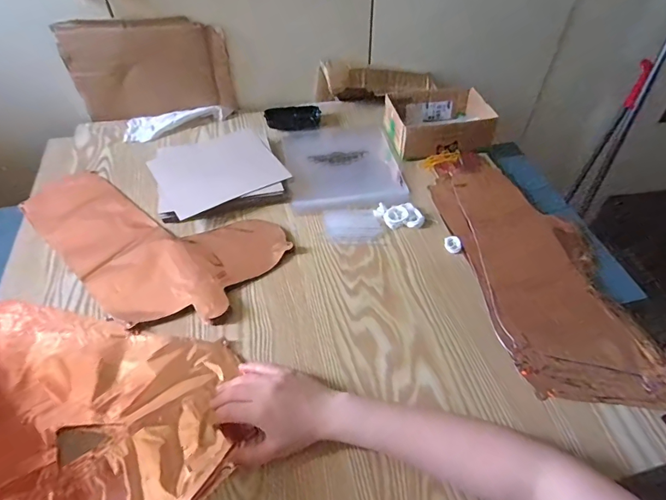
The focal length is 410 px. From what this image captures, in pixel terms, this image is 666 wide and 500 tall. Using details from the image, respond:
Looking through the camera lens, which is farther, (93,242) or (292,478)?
(93,242)

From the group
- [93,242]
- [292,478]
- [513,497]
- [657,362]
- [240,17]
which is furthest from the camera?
[240,17]

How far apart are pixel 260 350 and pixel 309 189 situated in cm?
31.6

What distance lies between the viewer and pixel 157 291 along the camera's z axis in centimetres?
55.9

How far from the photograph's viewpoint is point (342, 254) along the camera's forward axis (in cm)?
61.3

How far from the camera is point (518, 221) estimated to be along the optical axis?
0.66 metres

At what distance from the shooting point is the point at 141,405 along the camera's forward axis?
0.46m

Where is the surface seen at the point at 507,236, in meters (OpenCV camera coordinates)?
(0.282, -0.023, 0.641)

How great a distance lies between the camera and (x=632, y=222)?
947 mm

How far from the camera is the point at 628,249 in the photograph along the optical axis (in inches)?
38.56

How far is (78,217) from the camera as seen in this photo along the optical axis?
0.65m

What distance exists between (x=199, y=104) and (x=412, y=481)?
2.523 ft

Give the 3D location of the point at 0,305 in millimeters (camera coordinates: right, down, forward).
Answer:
(-440, 73, 564)

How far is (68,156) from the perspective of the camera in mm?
769

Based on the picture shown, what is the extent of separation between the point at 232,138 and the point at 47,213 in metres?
0.32

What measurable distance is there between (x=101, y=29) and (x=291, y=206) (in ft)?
1.45

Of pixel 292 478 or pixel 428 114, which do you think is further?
pixel 428 114

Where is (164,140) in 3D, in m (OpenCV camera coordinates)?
(-0.327, -0.213, 0.809)

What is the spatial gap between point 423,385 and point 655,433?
264 mm

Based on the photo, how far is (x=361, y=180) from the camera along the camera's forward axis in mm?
712

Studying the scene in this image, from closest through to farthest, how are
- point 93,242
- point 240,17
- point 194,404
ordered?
1. point 194,404
2. point 93,242
3. point 240,17

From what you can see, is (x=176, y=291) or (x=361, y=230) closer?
(x=176, y=291)

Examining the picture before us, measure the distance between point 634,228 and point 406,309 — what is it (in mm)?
756
